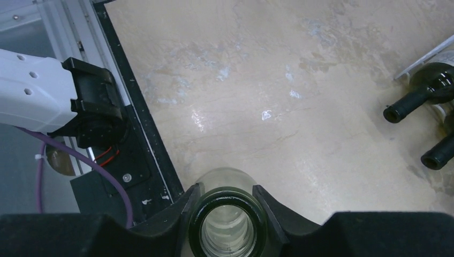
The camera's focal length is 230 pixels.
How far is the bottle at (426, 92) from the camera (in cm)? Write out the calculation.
Physical span ~ 6.0 cm
Edge pixels: (412, 76), (436, 103)
Span in the image = sqrt((436 - 412)**2 + (103 - 76)**2) = 36 px
Depth = focal length * physical span / span in the image = 230 * 6.0 / 36 = 38.3 cm
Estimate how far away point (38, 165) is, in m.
0.36
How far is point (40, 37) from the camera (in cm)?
41.6
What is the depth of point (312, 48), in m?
0.45
